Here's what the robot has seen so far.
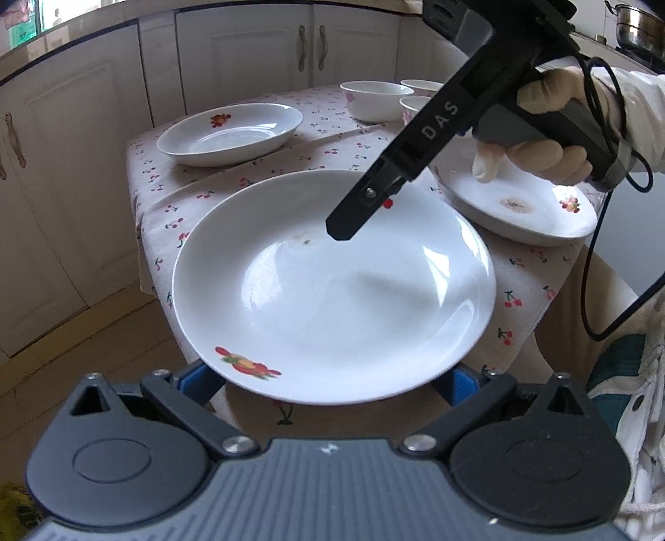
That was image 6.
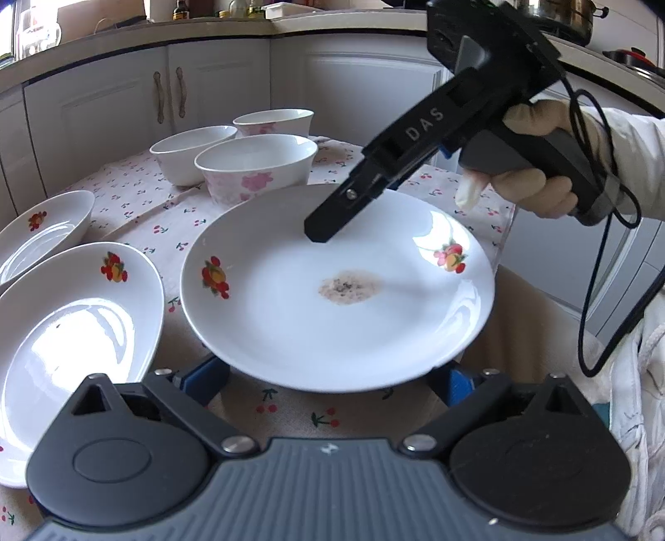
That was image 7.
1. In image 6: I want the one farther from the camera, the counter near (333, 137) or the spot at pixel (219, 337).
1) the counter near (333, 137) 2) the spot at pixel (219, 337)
1
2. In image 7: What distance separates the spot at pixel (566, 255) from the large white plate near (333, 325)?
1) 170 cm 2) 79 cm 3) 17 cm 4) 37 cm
2
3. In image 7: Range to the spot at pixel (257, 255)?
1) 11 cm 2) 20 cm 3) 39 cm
2
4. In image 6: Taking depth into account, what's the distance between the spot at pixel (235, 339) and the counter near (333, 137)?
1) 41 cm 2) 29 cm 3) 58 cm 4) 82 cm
2
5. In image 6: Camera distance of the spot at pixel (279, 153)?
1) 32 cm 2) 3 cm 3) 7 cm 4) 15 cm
1
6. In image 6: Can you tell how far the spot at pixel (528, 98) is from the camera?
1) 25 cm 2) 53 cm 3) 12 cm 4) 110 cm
3
